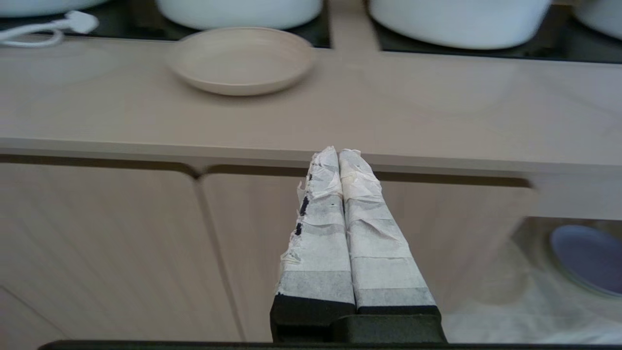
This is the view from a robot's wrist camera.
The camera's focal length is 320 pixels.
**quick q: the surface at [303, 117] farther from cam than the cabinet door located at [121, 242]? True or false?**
False.

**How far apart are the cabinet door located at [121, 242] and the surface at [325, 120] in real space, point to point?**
About 34.0 cm apart.

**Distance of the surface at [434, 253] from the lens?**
I'd say 45.5 cm.

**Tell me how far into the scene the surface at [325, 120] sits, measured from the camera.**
It's roughly 38.2 cm from the lens.

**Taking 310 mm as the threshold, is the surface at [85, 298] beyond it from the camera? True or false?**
True.

